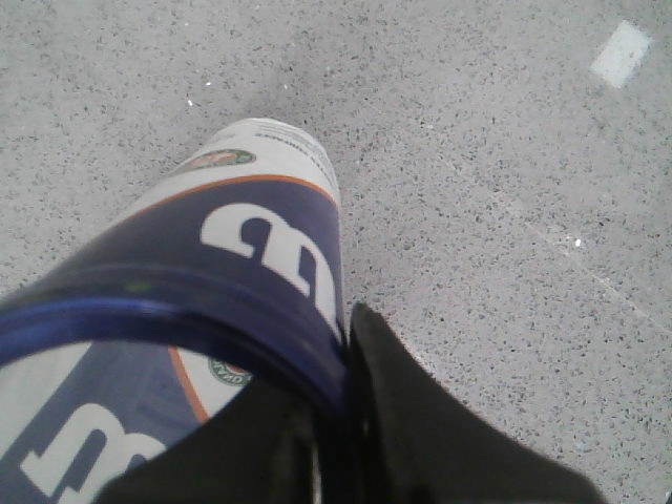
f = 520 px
Q: The spot at [645, 177] and the spot at [87, 313]: which is further from the camera?
A: spot at [645, 177]
Q: closer one? the spot at [161, 200] / the spot at [340, 414]
A: spot at [340, 414]
Q: Along the viewing direction, how far away is the spot at [551, 240]? Report lengths in cm. Digits only.
A: 28.3
Q: Find the real distance, not the image one, between the spot at [161, 200] and the spot at [87, 313]. Report lengths in cm. Digits only.
A: 4.5
Q: So how far away from us is the spot at [274, 326] in this picture? Report lengths in cm. Digits only.
A: 8.3
Q: How far from the camera would you say the spot at [65, 91] is? Report lengths in cm. Digits only.
A: 28.1
